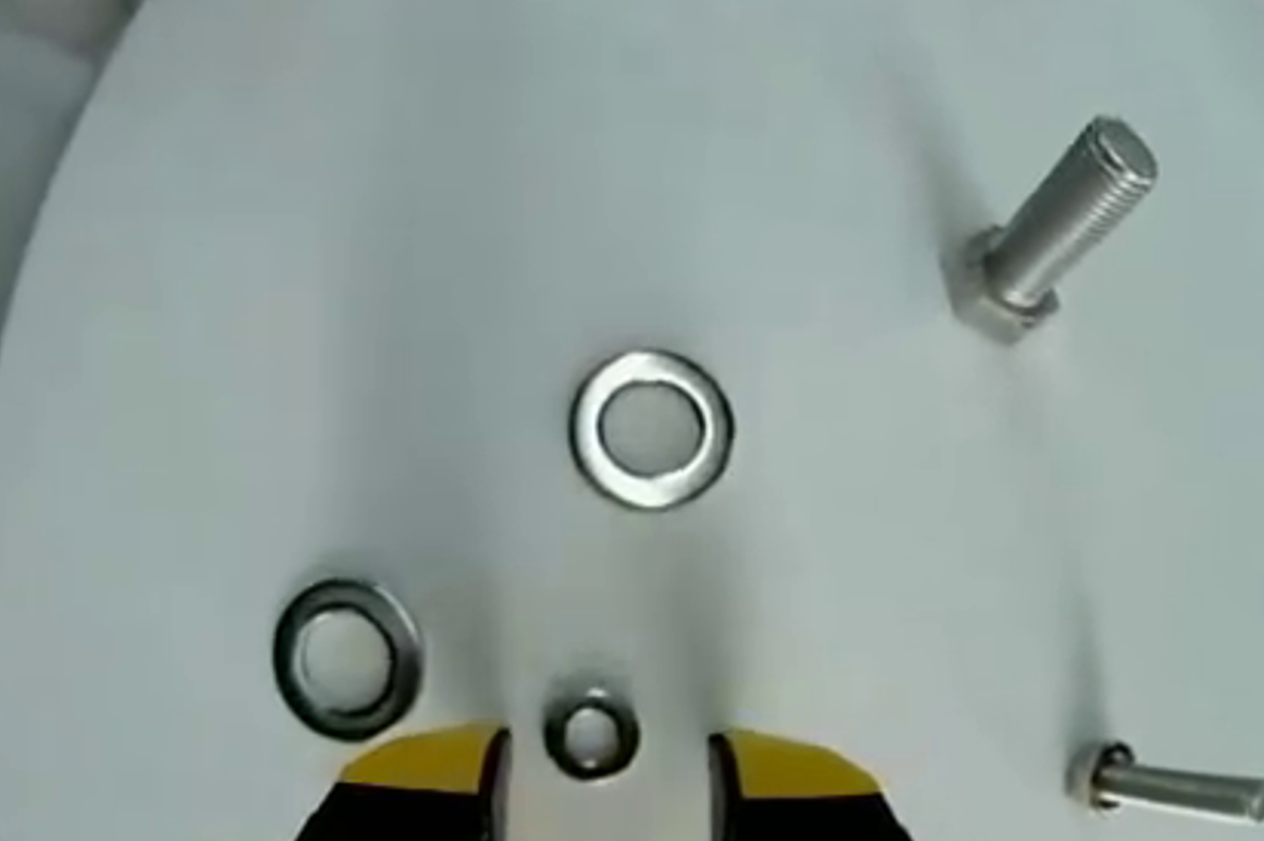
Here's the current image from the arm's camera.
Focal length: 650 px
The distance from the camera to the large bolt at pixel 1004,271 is 127 millimetres.
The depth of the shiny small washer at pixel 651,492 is 132 millimetres.
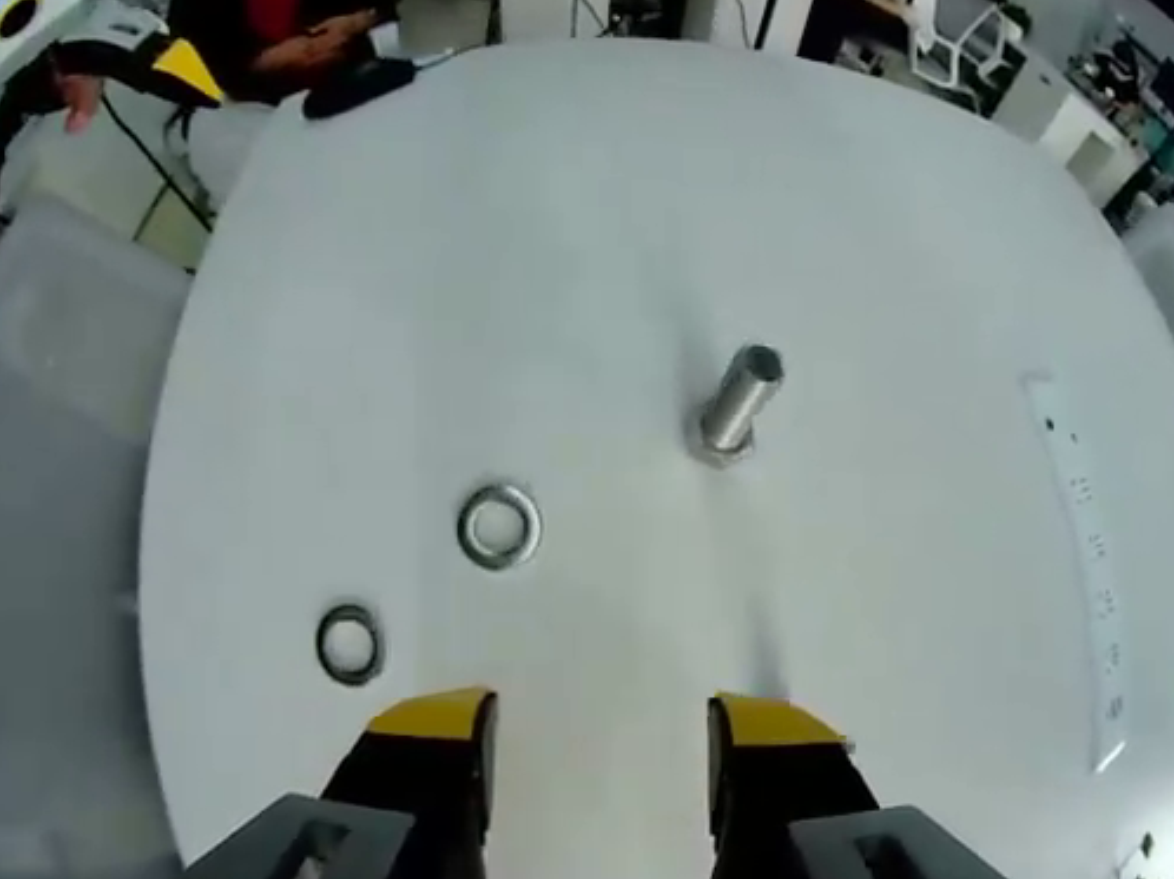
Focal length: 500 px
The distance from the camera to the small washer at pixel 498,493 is 208 millimetres.
